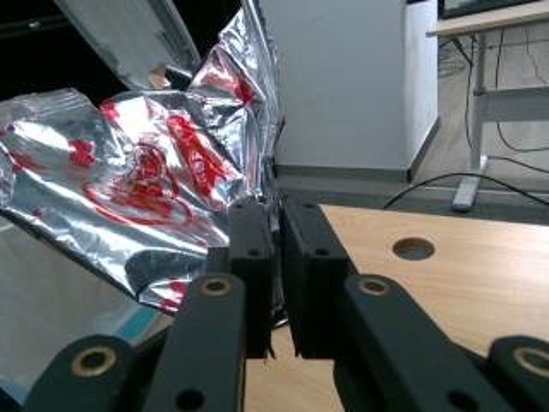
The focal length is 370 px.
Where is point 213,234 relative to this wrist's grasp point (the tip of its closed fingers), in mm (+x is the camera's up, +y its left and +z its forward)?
(0, 17, 2)

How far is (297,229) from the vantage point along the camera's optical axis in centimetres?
9.1

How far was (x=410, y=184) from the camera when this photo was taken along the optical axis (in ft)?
6.354

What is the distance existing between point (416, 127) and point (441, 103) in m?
1.077

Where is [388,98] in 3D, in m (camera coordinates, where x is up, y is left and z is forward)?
(0.499, -0.526, 1.788)

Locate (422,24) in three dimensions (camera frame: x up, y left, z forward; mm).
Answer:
(867, -705, 1849)

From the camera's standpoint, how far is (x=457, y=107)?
2.740 m

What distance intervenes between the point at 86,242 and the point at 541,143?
2.412 m

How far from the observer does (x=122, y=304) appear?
24.9 centimetres

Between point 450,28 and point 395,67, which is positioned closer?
point 450,28

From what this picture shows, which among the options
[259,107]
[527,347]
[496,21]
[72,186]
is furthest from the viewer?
[496,21]

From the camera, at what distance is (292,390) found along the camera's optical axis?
1.136 feet

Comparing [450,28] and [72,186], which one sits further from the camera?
[450,28]

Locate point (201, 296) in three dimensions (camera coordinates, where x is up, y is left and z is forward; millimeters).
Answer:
(-17, 13, 67)

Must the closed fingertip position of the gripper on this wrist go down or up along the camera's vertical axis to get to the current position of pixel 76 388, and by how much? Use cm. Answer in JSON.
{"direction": "down", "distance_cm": 1.7}

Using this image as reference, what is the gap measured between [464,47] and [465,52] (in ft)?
0.354

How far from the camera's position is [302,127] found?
2.059 metres

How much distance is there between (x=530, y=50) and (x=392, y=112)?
1.925 meters

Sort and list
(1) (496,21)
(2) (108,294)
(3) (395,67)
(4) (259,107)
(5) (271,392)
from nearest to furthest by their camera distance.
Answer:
(4) (259,107) < (2) (108,294) < (5) (271,392) < (1) (496,21) < (3) (395,67)

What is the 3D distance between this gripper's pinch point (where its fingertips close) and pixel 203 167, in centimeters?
3.5

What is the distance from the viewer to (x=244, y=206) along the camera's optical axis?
103 millimetres

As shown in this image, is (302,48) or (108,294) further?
(302,48)

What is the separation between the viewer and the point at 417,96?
194.7 centimetres

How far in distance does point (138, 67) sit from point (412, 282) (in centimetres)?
37.5

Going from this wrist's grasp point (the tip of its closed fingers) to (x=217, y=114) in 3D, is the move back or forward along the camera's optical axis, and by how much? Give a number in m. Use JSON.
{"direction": "forward", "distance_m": 0.027}

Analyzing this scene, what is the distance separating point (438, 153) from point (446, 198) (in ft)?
1.604

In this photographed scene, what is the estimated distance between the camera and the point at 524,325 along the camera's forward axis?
0.368m
